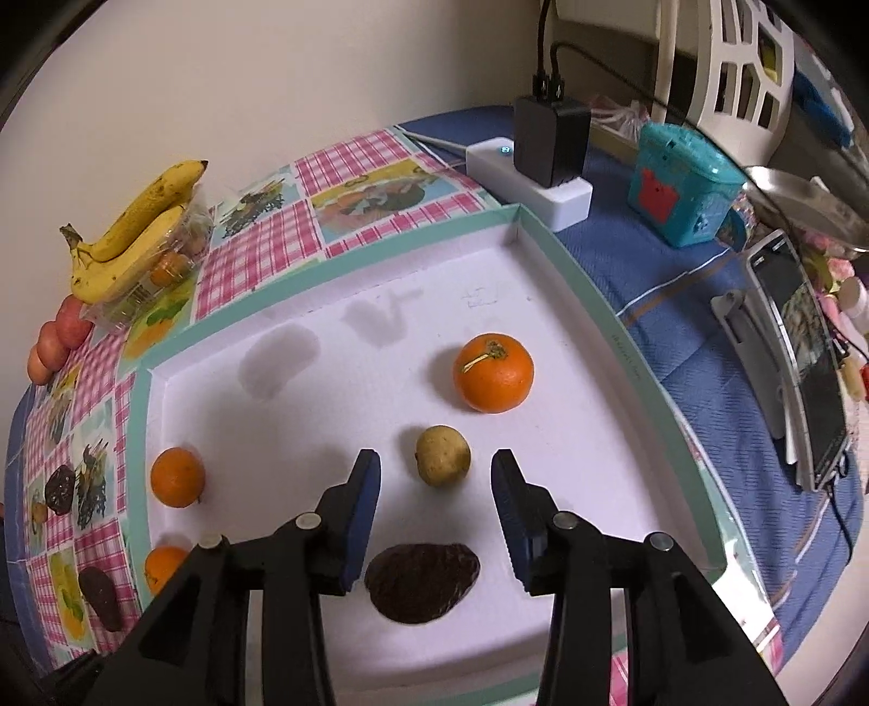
| gripper opening for the small yellow-brown fruit at (443,455) | 2.3 centimetres. |
| dist the orange at (493,372) to the dark wrinkled fruit at (422,581) | 8.6 centimetres. |
| Euclidean distance the teal box at (678,180) to the small yellow-brown fruit at (443,455) | 24.6 centimetres. |
| the dark wrinkled fruit at (422,581) camera depth | 10.2 centimetres. |
| closer one (the teal box, the small yellow-brown fruit at (443,455)) | The small yellow-brown fruit. |
